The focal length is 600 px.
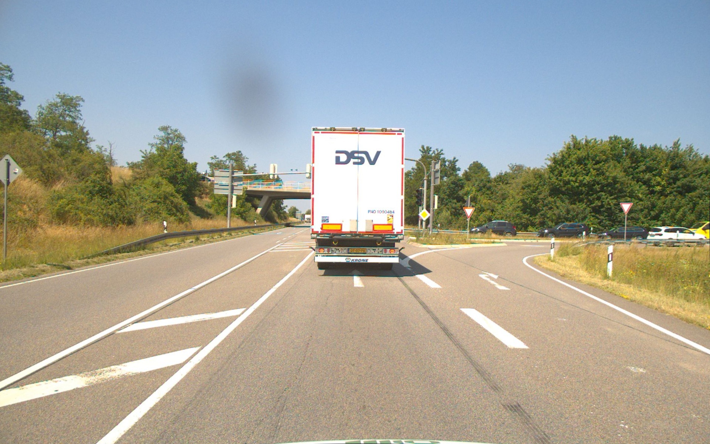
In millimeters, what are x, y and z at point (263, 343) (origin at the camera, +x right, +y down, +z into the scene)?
(-1179, 1434, 7197)

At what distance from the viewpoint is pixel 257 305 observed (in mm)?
10265

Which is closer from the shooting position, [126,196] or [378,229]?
[378,229]

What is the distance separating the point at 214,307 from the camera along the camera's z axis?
32.9 feet

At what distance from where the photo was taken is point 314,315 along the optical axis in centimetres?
936

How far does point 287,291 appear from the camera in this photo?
12405 millimetres

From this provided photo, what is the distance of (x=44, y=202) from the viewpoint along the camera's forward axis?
108ft

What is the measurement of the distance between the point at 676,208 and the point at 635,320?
58.3 m

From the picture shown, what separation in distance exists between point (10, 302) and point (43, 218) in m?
23.3

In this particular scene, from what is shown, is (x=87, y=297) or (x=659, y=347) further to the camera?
(x=87, y=297)

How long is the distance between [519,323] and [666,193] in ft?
208

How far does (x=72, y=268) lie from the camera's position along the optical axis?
17370 mm

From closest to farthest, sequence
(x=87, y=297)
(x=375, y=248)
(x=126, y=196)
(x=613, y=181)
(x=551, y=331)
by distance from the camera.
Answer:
1. (x=551, y=331)
2. (x=87, y=297)
3. (x=375, y=248)
4. (x=126, y=196)
5. (x=613, y=181)

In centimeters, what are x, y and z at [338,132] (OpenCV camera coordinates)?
(-60, -224, 1629)

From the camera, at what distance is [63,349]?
6814 mm

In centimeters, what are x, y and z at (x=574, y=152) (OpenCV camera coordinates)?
(2267, -662, 6339)

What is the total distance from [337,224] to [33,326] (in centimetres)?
897

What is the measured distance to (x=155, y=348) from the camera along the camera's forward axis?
22.5 feet

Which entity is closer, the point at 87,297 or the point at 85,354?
the point at 85,354

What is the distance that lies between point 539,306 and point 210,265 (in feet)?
37.9

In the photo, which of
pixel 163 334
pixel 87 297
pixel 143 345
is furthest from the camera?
pixel 87 297

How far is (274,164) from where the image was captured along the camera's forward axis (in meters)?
57.6

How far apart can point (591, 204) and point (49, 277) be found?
186 feet
